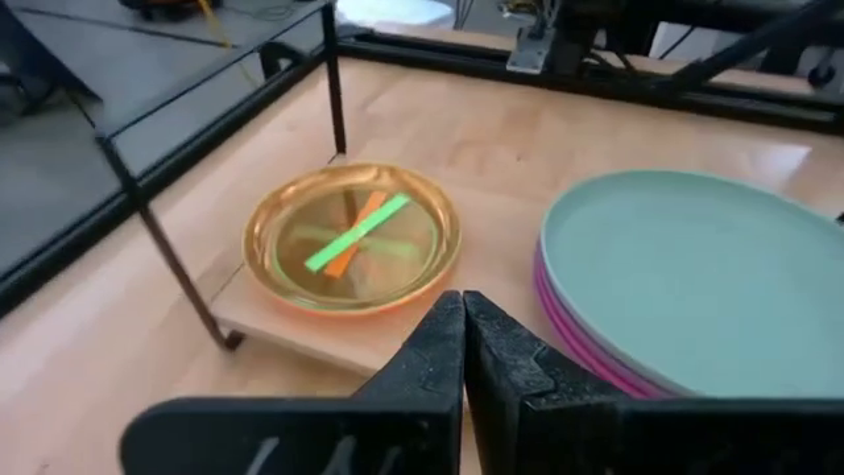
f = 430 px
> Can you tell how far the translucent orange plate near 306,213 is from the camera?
Approx. 339 mm
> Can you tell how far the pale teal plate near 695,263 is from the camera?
Approx. 286 mm
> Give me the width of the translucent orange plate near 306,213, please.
Approx. 154 mm
